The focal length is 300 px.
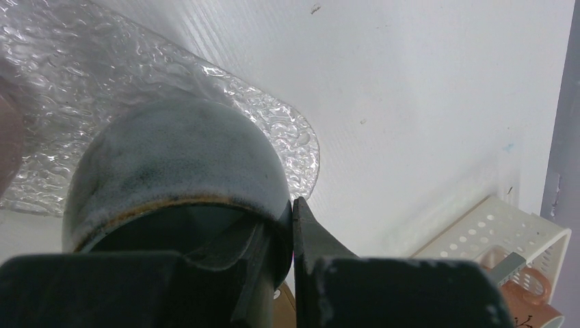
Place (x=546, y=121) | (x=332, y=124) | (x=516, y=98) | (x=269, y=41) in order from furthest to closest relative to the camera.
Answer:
(x=546, y=121)
(x=516, y=98)
(x=332, y=124)
(x=269, y=41)

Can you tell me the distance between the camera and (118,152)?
102 millimetres

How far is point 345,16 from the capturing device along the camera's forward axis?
0.187 meters

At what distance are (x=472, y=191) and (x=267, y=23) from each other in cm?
31.4

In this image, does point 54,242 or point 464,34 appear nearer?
point 54,242

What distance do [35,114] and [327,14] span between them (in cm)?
16.7

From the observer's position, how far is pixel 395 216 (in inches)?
12.26

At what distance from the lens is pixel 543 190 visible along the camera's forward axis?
44.1 centimetres

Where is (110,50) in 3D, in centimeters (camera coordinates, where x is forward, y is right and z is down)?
(14.5, -9.0, -5.8)

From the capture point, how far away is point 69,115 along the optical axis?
15.0 cm

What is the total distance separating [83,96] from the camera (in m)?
0.148

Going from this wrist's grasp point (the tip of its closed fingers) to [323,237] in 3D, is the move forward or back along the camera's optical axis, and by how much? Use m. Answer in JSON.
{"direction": "back", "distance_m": 0.059}

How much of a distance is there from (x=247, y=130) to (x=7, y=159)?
0.118 metres

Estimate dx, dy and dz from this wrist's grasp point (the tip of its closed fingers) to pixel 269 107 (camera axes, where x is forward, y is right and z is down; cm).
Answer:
(4.5, -1.2, -5.6)

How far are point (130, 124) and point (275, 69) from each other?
0.329 feet

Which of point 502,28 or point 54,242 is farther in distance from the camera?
point 502,28

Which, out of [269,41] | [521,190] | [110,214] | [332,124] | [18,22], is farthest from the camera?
[521,190]

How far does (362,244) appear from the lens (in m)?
0.310

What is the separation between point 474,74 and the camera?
260 millimetres

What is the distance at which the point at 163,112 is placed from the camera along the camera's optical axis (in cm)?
11.3

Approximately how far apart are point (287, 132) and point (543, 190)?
44.5 centimetres

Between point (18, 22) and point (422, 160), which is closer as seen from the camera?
point (18, 22)

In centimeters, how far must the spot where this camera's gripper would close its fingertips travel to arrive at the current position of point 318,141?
8.6

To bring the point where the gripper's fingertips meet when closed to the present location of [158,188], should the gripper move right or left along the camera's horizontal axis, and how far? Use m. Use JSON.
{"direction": "left", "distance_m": 0.037}

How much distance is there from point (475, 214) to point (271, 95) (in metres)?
0.313

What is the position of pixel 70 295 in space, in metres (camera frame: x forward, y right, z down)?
(0.032, -0.024, 0.014)

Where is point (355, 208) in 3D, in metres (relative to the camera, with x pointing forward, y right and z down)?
(0.278, 0.057, 0.039)
